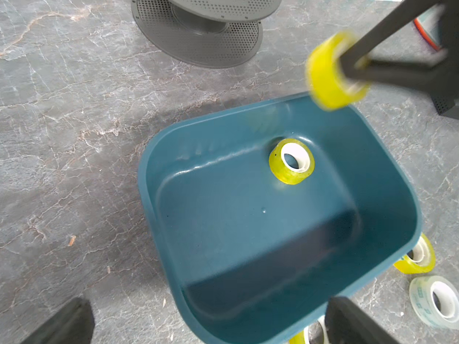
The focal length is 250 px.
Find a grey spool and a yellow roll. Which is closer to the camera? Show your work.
Grey spool: pixel (205, 43), depth: about 34.3 cm
Yellow roll: pixel (418, 265), depth: about 26.4 cm
Depths: 26.4 < 34.3
Closer to the camera: yellow roll
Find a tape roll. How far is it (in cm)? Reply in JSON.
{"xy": [442, 311], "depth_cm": 26.2}
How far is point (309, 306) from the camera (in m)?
0.178
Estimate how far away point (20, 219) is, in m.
0.208
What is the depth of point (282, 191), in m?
0.275
